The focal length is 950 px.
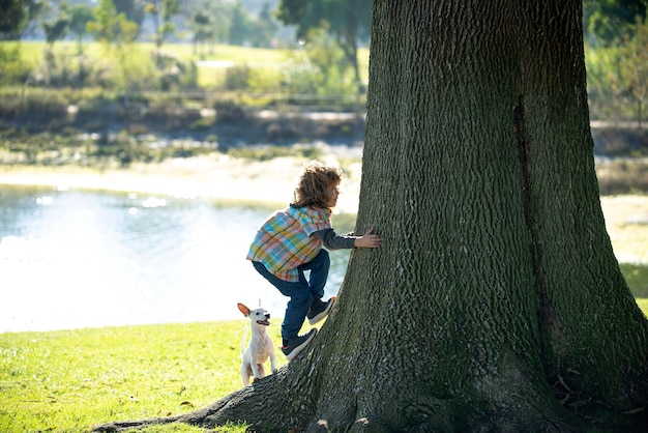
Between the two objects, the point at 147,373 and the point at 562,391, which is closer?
the point at 562,391

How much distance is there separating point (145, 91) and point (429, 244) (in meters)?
44.7

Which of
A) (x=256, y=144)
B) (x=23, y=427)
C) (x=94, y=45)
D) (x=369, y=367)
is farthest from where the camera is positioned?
(x=94, y=45)

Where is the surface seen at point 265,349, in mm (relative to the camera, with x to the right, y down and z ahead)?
(-438, 996, 7109)

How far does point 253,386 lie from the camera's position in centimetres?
673

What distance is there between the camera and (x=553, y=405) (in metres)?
5.84

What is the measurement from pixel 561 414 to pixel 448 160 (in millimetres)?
1726

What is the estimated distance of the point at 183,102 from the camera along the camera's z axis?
151ft

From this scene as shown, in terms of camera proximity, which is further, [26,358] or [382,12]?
[26,358]

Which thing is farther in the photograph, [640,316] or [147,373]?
[147,373]

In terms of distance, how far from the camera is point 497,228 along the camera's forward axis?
238 inches

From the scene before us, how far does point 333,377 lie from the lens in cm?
623

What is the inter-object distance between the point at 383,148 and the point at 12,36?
75.6 meters

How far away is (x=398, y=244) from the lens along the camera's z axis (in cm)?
614

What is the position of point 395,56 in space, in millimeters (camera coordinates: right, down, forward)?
(473, -1052, 6250)

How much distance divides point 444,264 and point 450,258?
6 centimetres

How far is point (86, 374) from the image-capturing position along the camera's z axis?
9828 mm

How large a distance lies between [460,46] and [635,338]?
2.24m

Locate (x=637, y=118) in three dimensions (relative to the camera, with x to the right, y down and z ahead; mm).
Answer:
(12096, -3779, 36688)

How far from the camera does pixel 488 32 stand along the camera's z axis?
607 cm

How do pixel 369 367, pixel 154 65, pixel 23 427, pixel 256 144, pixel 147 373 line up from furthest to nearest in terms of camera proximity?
pixel 154 65 → pixel 256 144 → pixel 147 373 → pixel 23 427 → pixel 369 367

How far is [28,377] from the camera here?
9.55 metres

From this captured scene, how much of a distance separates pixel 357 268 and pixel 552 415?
1.58m
